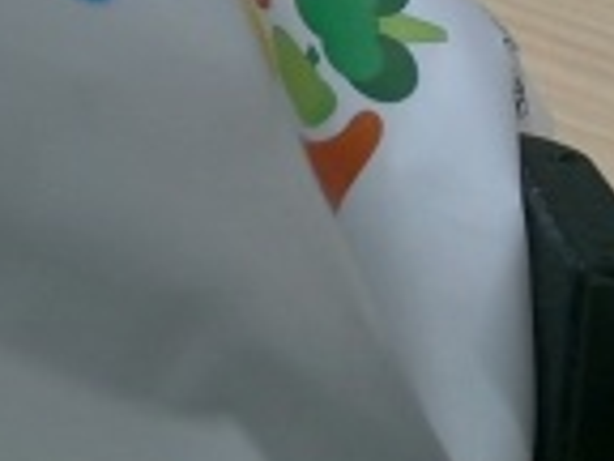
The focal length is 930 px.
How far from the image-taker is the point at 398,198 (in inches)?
3.41

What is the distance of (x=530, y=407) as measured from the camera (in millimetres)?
85

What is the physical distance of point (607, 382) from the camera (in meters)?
0.077

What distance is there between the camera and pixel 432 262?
85 millimetres

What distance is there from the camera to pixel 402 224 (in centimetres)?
8.6

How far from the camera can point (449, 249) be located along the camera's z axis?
8.6 cm

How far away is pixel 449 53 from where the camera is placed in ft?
0.303

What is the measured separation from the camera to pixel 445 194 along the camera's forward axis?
87 mm
